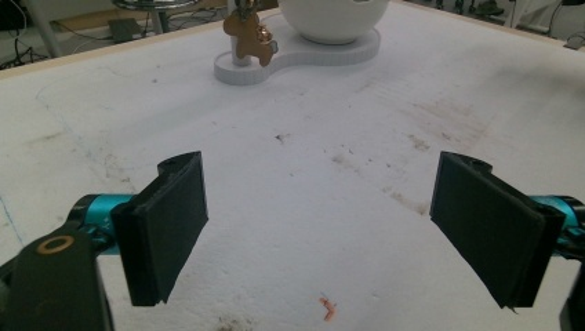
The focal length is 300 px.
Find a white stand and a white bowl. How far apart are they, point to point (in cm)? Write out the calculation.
White stand: pixel (301, 51), depth ≈ 34.9 cm
White bowl: pixel (330, 21), depth ≈ 32.9 cm
Gap in the image plane ≈ 4.1 cm
Depth gap = 34.9 - 32.9 = 2.0 cm
Distance = √(gap in the image plane² + depth gap²) = √(4.1² + 2.0²) = 4.6 cm
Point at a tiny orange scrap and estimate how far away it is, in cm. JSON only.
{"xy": [323, 299], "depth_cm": 15.0}
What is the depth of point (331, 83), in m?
0.326
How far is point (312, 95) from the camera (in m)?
0.303
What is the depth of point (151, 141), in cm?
23.5
